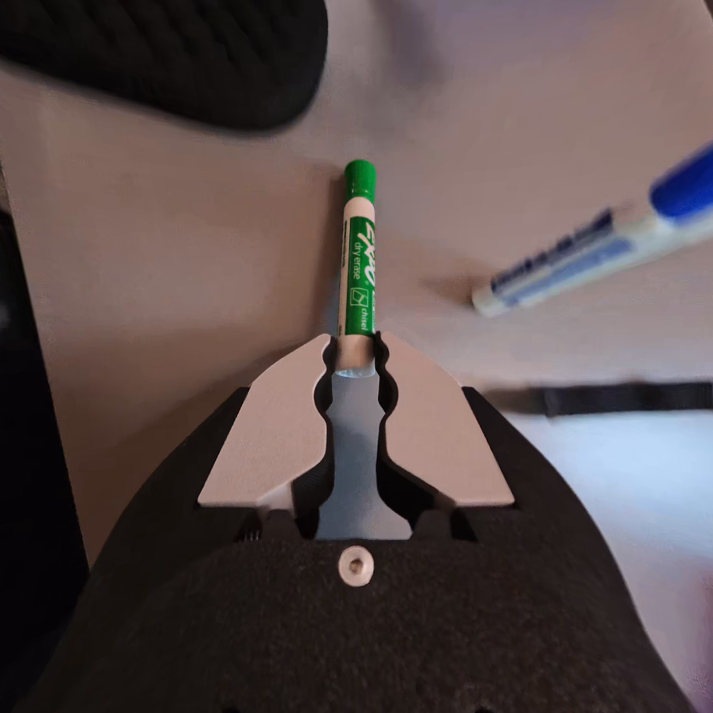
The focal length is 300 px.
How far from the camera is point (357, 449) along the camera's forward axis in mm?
155

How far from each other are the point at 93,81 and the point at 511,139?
24.6cm

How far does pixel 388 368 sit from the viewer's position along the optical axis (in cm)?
10.3

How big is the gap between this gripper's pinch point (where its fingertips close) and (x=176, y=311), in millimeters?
90

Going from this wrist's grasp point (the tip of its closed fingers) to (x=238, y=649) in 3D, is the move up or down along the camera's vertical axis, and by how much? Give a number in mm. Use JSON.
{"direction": "down", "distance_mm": 49}

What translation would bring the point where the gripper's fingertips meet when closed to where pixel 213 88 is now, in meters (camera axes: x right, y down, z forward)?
(-0.072, -0.128, 0.008)

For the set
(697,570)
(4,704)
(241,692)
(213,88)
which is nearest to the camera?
(241,692)

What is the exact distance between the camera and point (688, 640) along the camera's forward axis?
17.7cm

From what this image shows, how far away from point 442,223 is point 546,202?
0.082m

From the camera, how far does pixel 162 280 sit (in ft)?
0.488

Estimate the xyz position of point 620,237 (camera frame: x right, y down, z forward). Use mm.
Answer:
(90, -40, 101)

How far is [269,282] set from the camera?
159mm

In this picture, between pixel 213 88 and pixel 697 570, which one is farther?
pixel 697 570

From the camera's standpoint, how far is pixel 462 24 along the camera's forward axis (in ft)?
0.705

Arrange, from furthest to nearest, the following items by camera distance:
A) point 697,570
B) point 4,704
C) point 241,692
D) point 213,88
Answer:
point 697,570 > point 213,88 > point 4,704 > point 241,692

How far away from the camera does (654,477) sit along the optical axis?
18.9 cm

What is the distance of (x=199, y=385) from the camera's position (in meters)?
0.145

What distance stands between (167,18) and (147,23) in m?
0.011

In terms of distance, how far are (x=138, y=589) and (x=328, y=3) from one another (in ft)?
1.002

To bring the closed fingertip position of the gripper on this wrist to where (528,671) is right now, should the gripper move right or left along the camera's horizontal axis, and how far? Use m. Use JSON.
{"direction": "right", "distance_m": 0.023}

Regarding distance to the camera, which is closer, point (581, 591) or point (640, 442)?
point (581, 591)

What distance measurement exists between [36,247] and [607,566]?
23.0cm

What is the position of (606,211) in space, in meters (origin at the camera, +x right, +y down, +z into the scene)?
(0.088, -0.051, 0.105)

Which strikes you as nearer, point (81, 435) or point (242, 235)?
point (81, 435)

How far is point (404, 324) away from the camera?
0.561ft

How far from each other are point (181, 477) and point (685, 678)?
300mm

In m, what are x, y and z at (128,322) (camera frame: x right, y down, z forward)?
(-0.109, -0.016, 0.143)
